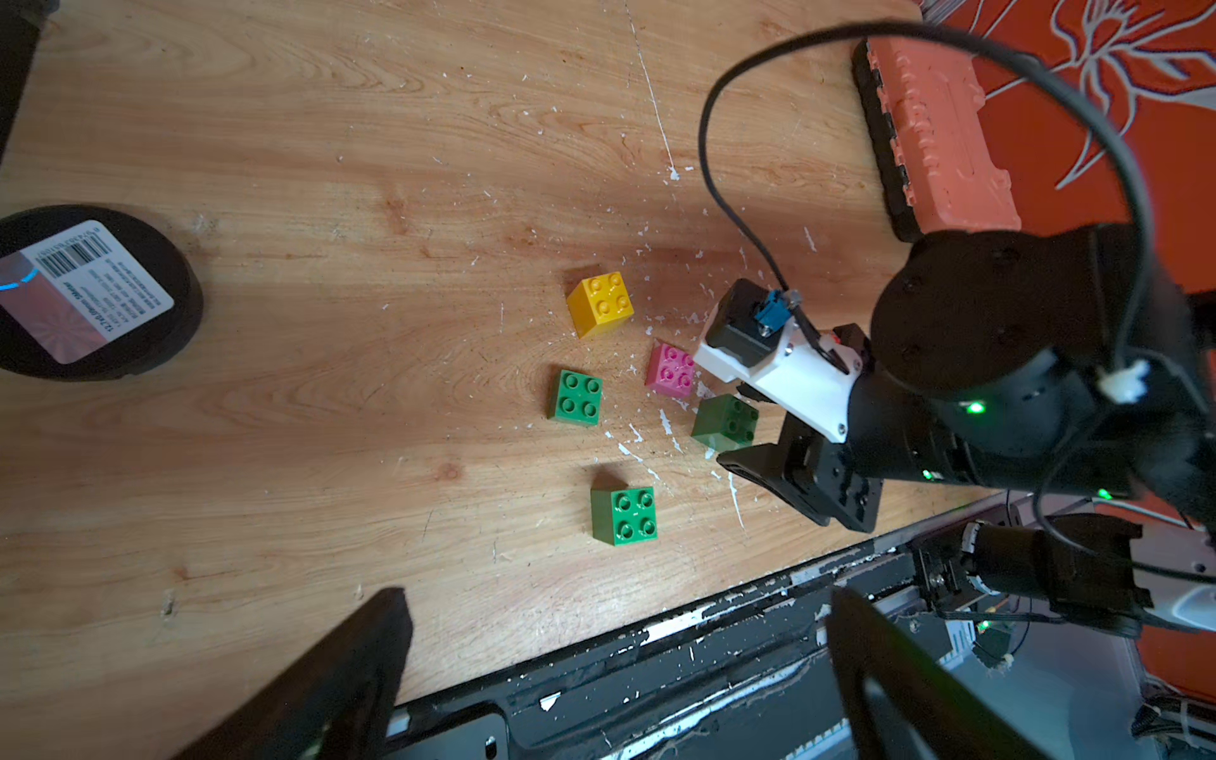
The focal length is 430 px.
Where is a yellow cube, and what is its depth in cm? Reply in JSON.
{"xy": [601, 310], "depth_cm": 29.5}
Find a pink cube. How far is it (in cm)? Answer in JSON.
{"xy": [669, 375], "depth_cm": 32.9}
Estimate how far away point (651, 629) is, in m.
0.305
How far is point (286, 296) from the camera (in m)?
0.254
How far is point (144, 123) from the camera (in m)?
0.243
